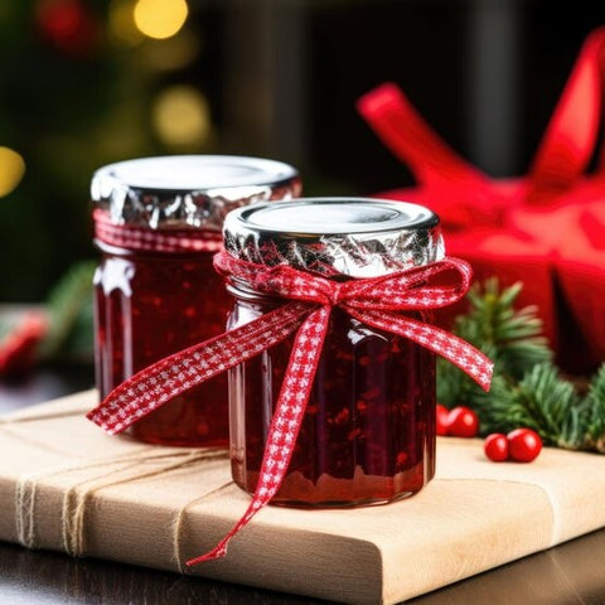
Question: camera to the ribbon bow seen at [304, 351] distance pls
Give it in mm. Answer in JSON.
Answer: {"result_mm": 634}

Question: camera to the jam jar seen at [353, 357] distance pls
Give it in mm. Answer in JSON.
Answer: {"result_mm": 642}

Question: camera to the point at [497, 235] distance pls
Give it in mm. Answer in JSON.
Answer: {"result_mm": 797}

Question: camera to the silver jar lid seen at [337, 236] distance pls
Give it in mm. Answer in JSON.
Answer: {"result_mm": 635}

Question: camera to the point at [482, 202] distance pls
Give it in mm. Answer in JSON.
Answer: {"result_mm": 815}

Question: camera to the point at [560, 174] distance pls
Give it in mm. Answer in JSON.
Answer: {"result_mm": 829}

